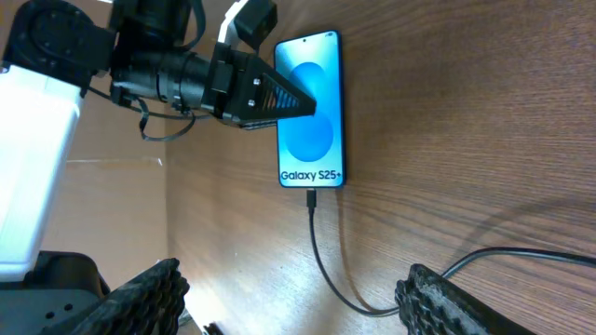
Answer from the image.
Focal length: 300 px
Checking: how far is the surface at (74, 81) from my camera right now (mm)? About 262 mm.
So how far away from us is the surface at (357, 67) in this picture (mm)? About 290 mm.
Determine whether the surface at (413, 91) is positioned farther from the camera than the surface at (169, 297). Yes.
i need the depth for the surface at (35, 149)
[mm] About 253 mm.
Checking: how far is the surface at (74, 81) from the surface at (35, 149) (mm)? About 66 mm.
